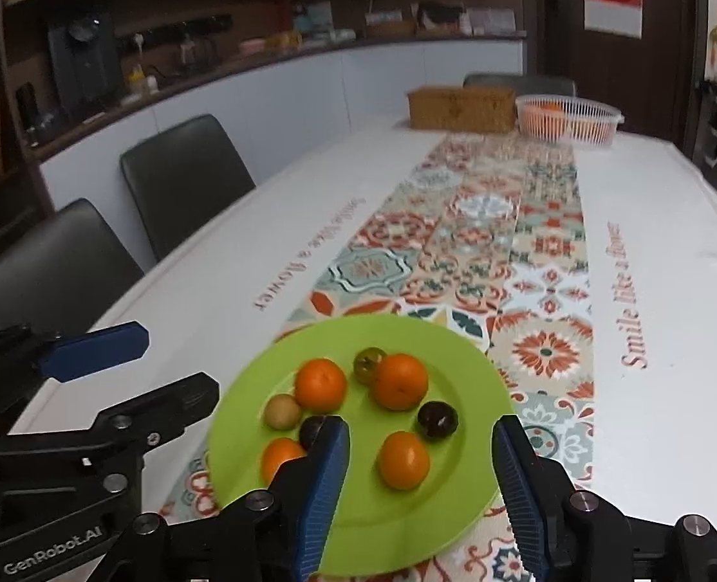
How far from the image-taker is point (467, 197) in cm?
56.9

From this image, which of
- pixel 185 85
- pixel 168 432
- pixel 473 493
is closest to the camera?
pixel 168 432

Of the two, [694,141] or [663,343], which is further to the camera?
[694,141]

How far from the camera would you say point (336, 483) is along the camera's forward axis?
10.3cm

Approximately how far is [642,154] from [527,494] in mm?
930

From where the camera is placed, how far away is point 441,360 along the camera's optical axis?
298 millimetres

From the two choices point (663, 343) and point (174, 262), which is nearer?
point (663, 343)

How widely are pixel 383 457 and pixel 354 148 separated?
774 millimetres

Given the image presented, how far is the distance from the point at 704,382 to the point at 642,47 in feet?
7.22

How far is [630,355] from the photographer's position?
0.915 feet

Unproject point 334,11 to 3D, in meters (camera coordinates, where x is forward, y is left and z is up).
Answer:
(1.867, 0.207, 1.602)

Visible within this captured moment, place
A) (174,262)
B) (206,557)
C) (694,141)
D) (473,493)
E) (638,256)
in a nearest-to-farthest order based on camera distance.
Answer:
(206,557) → (473,493) → (638,256) → (174,262) → (694,141)

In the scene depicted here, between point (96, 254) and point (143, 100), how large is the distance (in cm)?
49.0

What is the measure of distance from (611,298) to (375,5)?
2.14 metres

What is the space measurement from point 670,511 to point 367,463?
0.695 ft

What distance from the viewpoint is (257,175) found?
4.636ft

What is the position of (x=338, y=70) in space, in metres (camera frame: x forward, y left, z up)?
(1.770, 0.138, 1.101)

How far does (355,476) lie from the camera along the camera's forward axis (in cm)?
24.2

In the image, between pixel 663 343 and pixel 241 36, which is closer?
pixel 663 343

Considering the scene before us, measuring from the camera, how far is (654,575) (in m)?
0.05

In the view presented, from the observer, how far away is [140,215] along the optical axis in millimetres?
919

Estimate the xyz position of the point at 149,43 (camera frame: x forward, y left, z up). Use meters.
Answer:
(1.204, 0.880, 0.992)

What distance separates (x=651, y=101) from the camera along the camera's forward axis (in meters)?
1.57
